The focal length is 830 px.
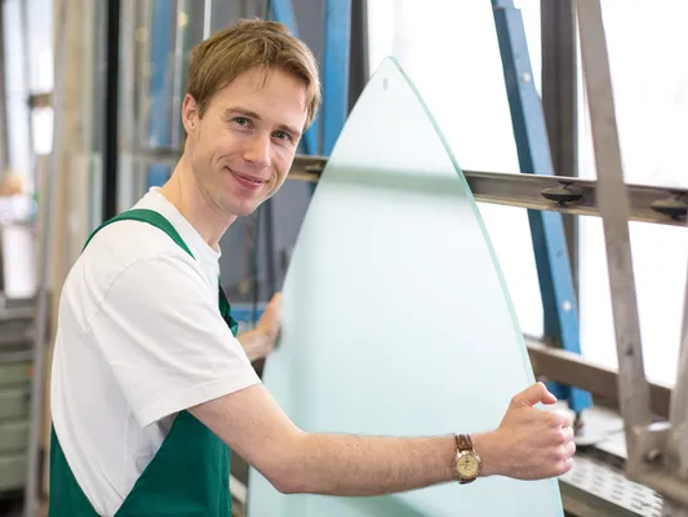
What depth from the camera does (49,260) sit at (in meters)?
3.05

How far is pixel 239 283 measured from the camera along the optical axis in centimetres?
204

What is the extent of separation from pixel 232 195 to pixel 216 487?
1.24ft

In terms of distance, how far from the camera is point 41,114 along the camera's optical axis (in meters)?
4.69

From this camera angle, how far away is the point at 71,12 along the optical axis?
288 centimetres

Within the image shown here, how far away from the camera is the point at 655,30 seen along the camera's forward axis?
4.79 ft

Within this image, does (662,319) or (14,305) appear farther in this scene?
(14,305)

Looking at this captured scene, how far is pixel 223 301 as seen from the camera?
1249mm

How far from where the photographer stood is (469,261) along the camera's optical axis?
106 cm

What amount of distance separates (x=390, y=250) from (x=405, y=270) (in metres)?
0.05

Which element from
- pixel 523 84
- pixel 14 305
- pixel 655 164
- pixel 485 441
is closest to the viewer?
pixel 485 441

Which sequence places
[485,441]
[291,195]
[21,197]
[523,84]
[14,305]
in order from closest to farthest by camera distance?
1. [485,441]
2. [523,84]
3. [291,195]
4. [14,305]
5. [21,197]

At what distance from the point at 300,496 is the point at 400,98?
648mm

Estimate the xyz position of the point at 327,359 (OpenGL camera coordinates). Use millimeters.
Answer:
(-27, -165, -1355)

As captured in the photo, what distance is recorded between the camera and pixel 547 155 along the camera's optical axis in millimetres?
1316

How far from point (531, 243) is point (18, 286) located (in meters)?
3.91

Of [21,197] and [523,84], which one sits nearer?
[523,84]

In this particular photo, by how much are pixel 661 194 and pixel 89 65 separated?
2.38 metres

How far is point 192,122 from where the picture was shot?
1.14m

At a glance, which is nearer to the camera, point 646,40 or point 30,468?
point 646,40

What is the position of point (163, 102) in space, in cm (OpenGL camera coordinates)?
(-54, 47, -249)

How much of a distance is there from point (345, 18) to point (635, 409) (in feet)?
3.20

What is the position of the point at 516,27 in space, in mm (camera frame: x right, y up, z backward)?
(258, 344, -1242)
